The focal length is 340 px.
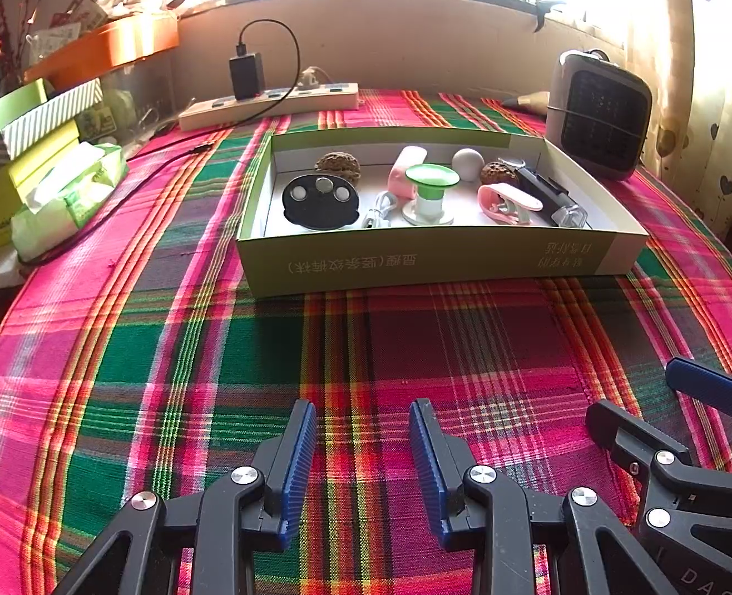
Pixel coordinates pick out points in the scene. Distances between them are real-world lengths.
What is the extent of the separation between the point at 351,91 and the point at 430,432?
43.5 centimetres

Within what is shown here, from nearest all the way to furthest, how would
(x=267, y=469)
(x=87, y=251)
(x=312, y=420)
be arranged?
(x=267, y=469), (x=312, y=420), (x=87, y=251)

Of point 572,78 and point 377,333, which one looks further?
point 572,78

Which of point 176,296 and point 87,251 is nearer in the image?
point 176,296

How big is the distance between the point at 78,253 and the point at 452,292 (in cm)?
28.5

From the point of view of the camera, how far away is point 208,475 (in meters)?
0.107

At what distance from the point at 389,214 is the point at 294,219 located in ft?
0.208

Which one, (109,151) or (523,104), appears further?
(523,104)

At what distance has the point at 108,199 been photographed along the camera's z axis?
26.3 centimetres

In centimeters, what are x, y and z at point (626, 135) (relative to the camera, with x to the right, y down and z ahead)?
(27.3, -17.7, 25.4)

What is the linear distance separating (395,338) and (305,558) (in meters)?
0.099

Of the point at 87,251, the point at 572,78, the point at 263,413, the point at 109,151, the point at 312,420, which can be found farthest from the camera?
the point at 109,151

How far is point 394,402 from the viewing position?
13.1cm

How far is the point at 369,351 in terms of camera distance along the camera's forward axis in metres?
0.148

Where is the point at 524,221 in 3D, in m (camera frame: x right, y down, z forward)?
(0.102, -0.050, 0.201)

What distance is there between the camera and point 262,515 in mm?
64

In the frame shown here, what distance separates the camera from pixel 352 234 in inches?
5.71

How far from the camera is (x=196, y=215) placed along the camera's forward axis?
0.231m

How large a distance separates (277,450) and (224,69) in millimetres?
666

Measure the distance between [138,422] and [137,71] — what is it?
568mm

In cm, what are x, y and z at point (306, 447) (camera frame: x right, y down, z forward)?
(-1.8, 4.6, 9.6)

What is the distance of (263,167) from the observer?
0.695 feet

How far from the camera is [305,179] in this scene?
20.1 cm
